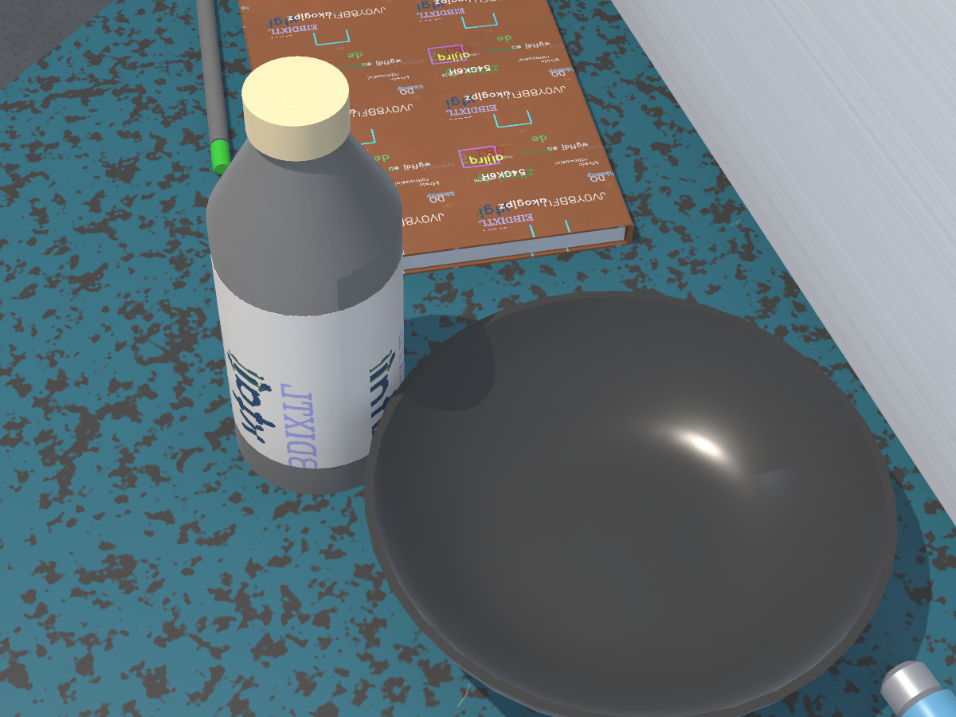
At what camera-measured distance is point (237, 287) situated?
48.3 centimetres

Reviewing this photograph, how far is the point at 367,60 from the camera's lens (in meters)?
0.68

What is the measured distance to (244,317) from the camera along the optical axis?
0.49m

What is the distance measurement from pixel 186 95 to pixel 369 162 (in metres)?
0.23

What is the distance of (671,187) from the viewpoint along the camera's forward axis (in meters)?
0.66

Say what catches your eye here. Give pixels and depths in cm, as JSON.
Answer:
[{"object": "bowl", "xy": [630, 508], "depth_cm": 54.7}]

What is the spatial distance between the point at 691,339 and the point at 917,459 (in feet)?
0.30

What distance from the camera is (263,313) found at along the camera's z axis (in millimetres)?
485

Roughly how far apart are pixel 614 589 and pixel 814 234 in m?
0.16

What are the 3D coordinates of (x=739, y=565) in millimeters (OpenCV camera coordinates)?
(86, 68, 534)

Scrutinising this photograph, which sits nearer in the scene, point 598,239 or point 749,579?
point 749,579

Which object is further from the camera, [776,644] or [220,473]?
[220,473]

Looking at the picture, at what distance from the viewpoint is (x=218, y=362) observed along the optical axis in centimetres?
58.9

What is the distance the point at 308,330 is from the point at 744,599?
167mm

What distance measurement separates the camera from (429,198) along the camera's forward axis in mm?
631

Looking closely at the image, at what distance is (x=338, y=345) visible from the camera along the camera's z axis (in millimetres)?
496

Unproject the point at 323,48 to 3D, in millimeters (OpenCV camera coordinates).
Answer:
(-66, -132, 688)

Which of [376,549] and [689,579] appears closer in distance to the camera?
[376,549]
